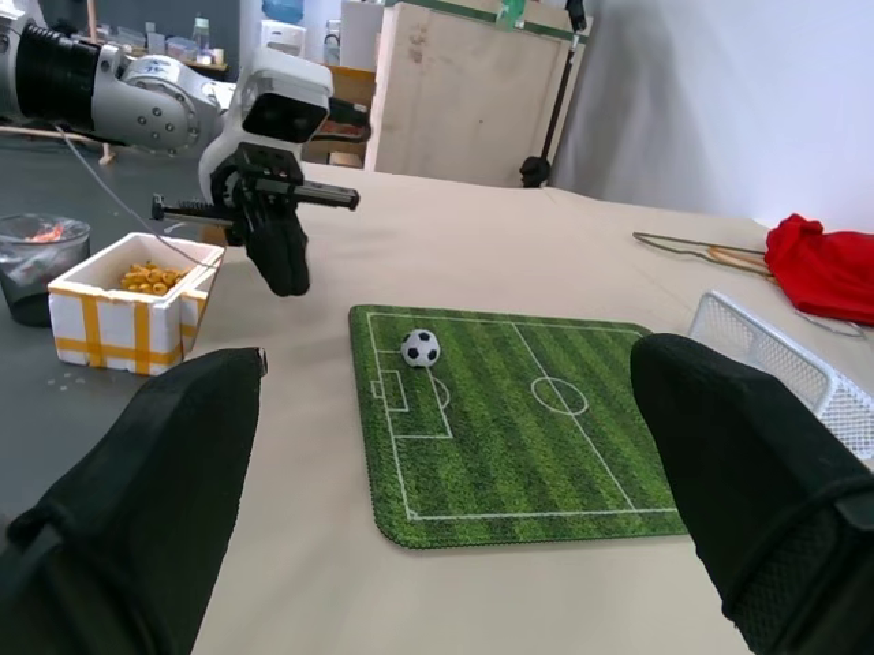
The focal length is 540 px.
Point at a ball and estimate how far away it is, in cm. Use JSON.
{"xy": [419, 348], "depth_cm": 30.6}
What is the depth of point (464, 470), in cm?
24.8
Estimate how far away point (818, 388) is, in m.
0.29
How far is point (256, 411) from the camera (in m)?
0.10
